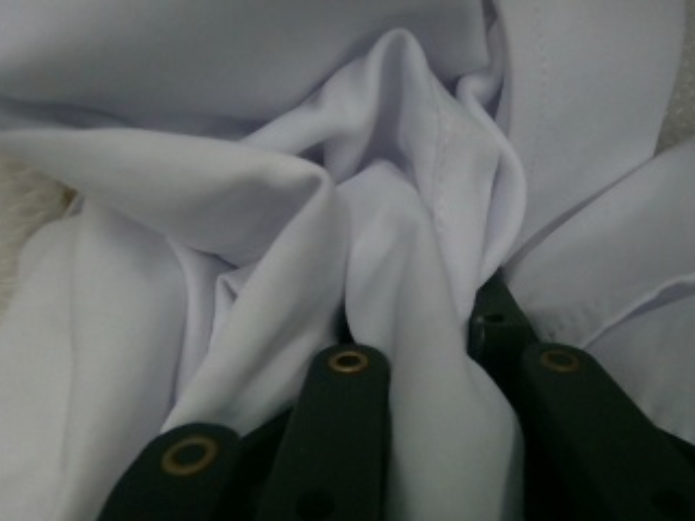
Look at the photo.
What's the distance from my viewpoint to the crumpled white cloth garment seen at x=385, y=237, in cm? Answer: Somewhere near 9cm.
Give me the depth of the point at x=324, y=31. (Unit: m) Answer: I'd say 0.10m.
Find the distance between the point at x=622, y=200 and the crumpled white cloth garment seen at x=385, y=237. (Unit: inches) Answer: Best guess: 3in.
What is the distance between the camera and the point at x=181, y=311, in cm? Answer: Looks like 10cm.
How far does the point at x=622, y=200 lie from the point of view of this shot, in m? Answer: Estimated at 0.12m.
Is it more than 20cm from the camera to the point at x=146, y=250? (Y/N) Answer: N
